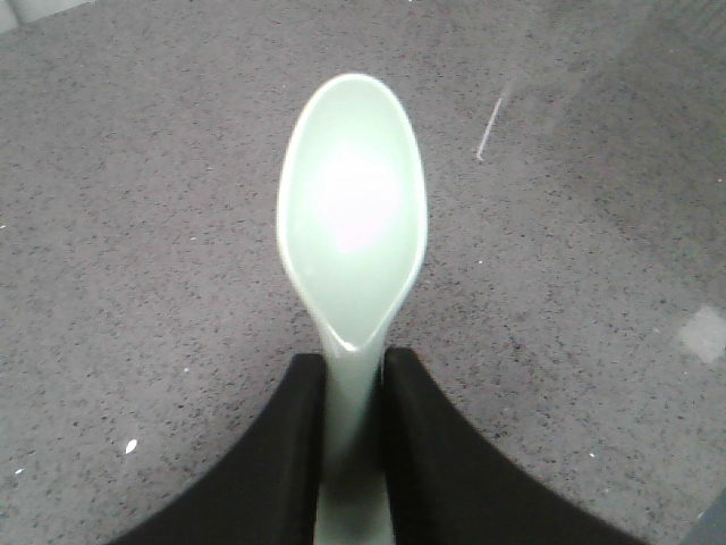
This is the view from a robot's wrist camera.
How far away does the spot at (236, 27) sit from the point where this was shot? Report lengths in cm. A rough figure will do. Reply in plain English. 53 centimetres.
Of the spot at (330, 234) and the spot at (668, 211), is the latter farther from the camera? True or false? true
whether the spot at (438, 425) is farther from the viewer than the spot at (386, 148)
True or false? false
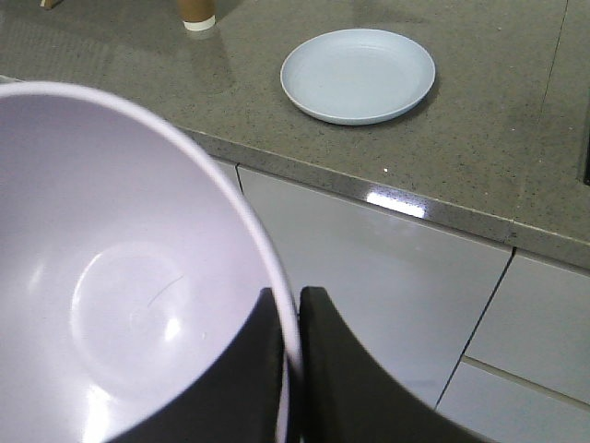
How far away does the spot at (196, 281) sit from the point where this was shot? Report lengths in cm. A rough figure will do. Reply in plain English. 16 centimetres.
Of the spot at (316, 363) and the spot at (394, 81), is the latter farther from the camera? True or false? true
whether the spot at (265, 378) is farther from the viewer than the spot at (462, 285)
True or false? false
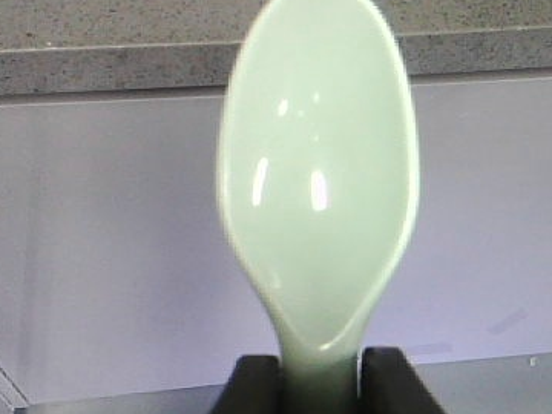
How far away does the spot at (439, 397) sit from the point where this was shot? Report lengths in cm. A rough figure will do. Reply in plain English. 122 centimetres.
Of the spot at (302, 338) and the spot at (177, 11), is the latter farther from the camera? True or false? true
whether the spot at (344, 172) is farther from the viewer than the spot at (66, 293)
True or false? false
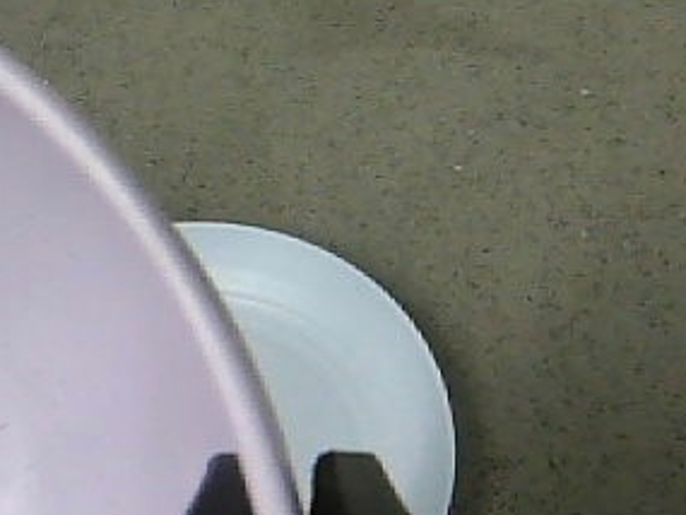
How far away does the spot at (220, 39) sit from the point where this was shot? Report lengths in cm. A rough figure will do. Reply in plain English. 64 centimetres.
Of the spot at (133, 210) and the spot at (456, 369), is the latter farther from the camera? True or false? true
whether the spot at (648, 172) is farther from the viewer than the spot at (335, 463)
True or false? true
